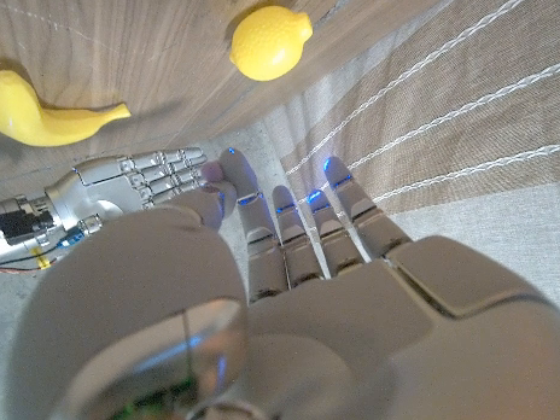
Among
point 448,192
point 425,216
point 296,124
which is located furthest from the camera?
point 296,124

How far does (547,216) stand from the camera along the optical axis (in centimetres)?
41.0

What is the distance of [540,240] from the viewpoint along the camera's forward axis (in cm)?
42.9

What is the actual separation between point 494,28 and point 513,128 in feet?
0.466

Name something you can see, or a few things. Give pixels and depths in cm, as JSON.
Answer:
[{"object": "lemon", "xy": [268, 42], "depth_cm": 24.3}, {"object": "yellow toy banana", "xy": [35, 110], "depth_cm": 24.2}]

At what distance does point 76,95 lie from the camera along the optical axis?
0.931ft

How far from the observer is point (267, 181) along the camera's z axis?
983 mm

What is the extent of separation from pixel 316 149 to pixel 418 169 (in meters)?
0.299

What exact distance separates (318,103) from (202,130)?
0.304 metres

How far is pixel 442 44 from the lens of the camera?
1.456 ft

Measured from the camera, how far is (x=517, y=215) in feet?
1.453

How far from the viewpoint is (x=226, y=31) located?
27.2cm

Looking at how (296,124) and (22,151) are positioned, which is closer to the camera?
(22,151)

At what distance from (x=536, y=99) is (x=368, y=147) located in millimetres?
312

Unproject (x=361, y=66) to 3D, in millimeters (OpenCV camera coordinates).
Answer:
(178, -284, 575)

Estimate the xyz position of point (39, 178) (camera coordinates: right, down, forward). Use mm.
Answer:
(-426, -52, 519)

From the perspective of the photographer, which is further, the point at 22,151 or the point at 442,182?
the point at 442,182

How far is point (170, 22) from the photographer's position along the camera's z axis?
225 millimetres
